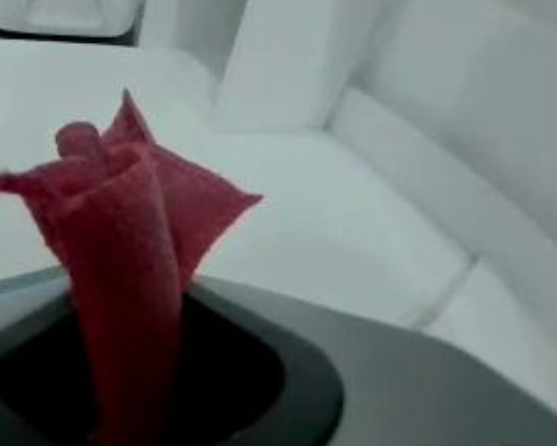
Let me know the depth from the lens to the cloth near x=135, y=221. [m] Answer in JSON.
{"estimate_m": 0.074}

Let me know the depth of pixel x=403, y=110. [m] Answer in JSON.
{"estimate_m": 0.446}

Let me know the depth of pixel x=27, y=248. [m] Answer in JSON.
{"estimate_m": 0.161}

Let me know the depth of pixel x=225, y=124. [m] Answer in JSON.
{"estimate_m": 0.365}

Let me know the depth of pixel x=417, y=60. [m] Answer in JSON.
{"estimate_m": 0.412}

